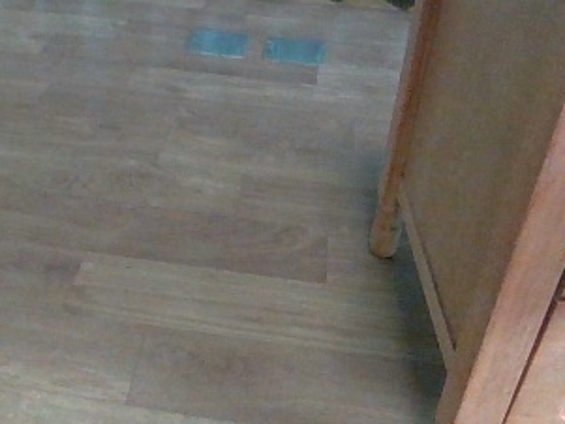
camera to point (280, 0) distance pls 187.1 centimetres.
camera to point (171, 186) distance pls 111.6 centimetres.
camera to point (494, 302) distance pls 55.0 centimetres.
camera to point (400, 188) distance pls 95.4 centimetres.
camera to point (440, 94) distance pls 77.8 centimetres.
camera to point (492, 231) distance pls 54.9 centimetres.
